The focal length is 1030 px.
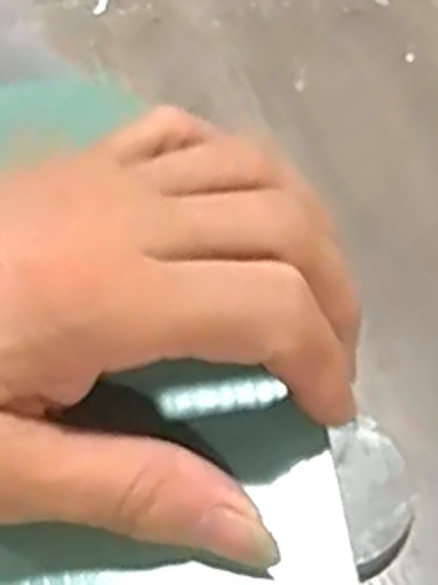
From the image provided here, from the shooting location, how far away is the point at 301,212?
235 millimetres

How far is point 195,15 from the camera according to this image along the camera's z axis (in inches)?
27.73

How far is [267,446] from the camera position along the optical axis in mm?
242

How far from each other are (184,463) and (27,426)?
0.112 ft

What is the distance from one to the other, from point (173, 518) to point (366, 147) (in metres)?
0.443

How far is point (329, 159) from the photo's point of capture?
0.617m

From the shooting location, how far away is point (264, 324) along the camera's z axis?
0.211 m

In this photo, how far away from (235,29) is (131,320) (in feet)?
1.719

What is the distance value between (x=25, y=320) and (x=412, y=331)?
14.33 inches

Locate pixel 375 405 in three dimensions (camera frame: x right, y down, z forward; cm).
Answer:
(7.7, 5.6, 50.8)

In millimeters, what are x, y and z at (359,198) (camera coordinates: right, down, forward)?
(81, -54, 602)

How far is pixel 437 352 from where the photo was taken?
53.7 centimetres

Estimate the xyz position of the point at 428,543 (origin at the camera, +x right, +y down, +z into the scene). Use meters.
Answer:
(0.098, 0.118, 0.485)

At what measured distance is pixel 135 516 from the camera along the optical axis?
0.214 metres

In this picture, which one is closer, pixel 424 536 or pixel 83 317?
pixel 83 317

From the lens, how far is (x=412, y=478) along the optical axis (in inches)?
19.48

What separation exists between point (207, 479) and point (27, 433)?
0.039 metres

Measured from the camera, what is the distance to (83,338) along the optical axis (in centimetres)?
20.6

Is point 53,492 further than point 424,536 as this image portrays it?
No

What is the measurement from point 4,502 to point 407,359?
35.0cm
